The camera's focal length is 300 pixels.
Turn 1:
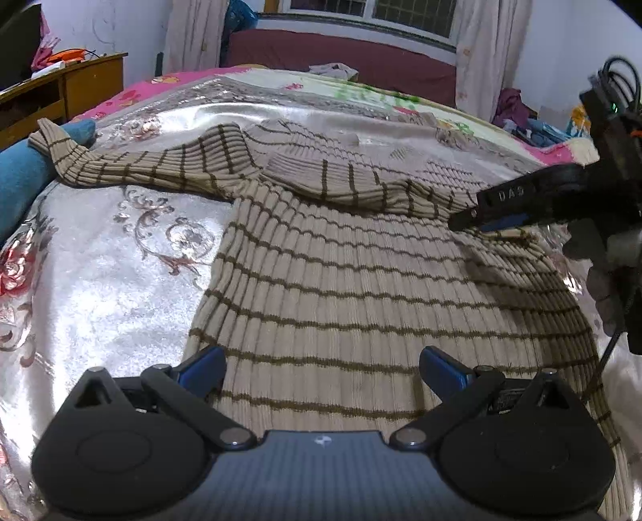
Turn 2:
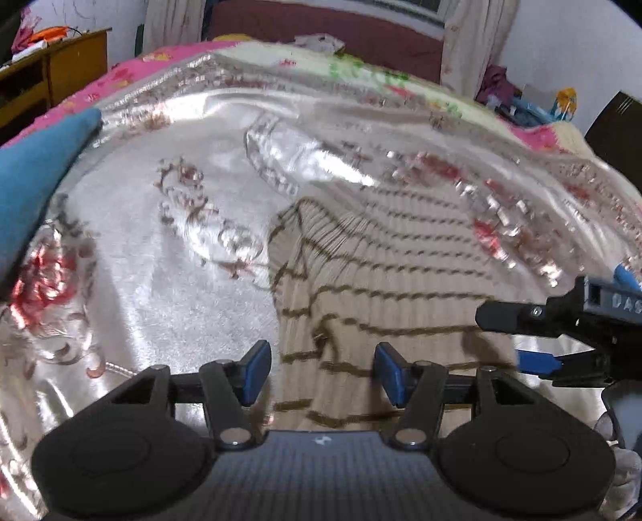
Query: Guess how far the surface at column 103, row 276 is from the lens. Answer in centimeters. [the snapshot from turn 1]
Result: Roughly 16.4 cm
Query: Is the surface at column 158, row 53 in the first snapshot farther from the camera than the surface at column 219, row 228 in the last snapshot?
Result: Yes
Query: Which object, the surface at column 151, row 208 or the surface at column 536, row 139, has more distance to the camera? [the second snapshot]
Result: The surface at column 536, row 139
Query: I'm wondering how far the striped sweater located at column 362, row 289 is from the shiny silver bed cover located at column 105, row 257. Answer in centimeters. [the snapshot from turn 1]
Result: Roughly 18.9 cm
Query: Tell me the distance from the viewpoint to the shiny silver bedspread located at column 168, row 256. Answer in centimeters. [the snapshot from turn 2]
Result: Roughly 20.8 cm
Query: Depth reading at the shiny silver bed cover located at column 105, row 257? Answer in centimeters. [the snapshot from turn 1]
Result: Roughly 17.5 cm
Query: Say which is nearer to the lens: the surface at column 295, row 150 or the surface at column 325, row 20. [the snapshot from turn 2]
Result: The surface at column 295, row 150
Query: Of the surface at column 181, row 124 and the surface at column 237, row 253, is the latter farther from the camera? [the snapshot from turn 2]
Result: No
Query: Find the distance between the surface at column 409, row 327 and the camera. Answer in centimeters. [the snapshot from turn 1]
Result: Roughly 18.4 cm
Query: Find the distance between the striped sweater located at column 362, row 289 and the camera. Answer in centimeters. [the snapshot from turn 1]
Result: Roughly 20.3 cm
